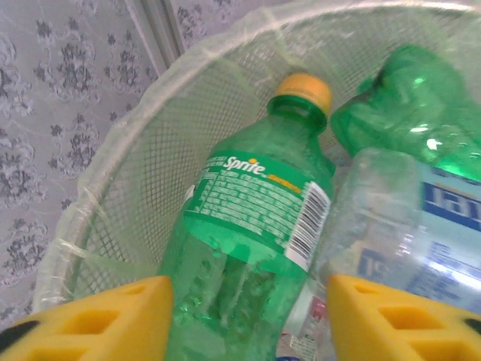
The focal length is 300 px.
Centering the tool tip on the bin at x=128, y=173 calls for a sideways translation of 45 mm to the left.
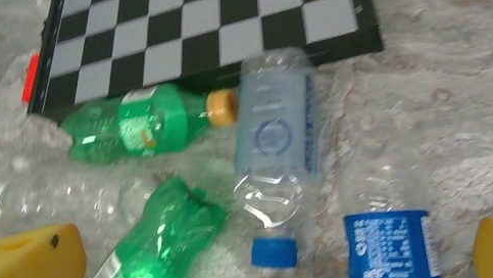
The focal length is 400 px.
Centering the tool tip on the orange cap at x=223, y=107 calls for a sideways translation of 43 mm to the left.
